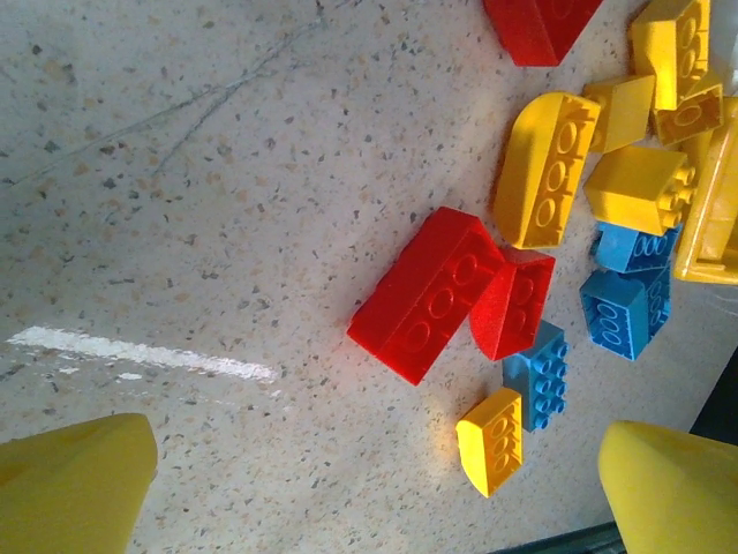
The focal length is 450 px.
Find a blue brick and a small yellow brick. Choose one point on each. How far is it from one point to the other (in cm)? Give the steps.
Blue brick: at (542, 375), depth: about 25.4 cm
Small yellow brick: at (492, 439), depth: about 24.0 cm
Offset in the image plane: about 4.5 cm
Depth offset = 25.4 - 24.0 = 1.4 cm
Straight-line distance = sqrt(offset in the image plane^2 + depth offset^2) = sqrt(4.5^2 + 1.4^2) = 4.7 cm
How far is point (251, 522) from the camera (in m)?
0.185
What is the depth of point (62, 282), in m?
0.114
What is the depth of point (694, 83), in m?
0.236
